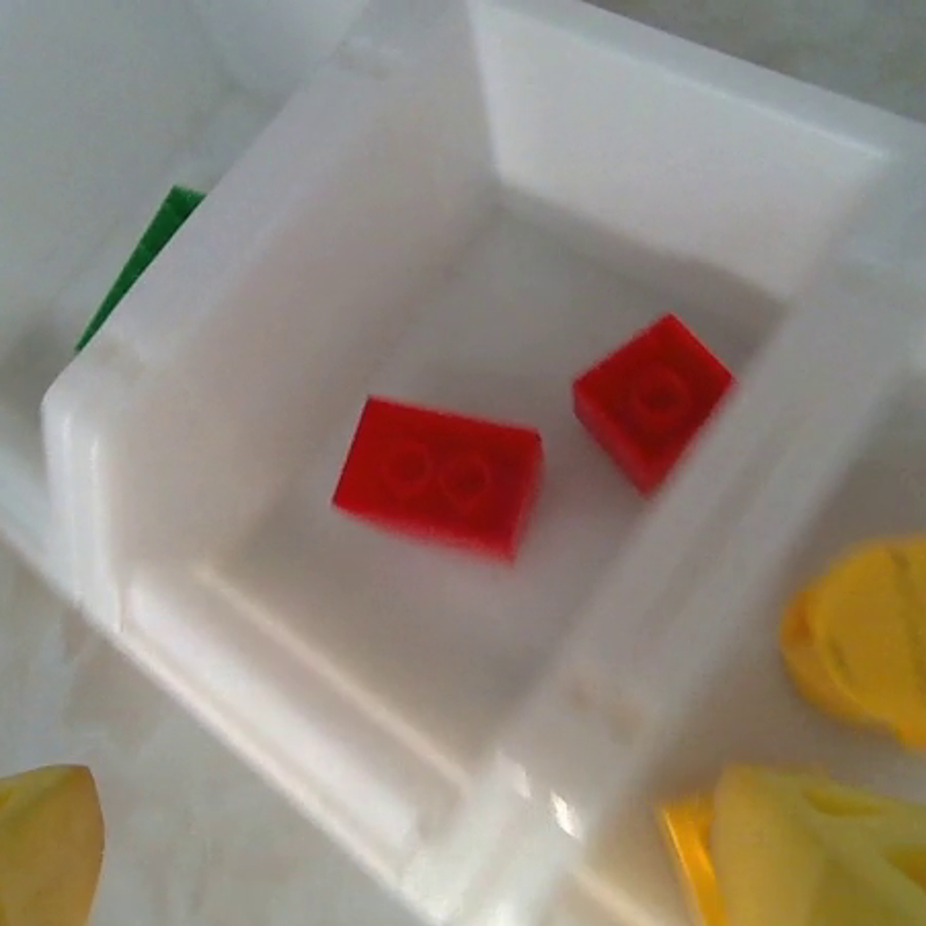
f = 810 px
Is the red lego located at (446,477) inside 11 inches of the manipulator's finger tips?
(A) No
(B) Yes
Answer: (B)
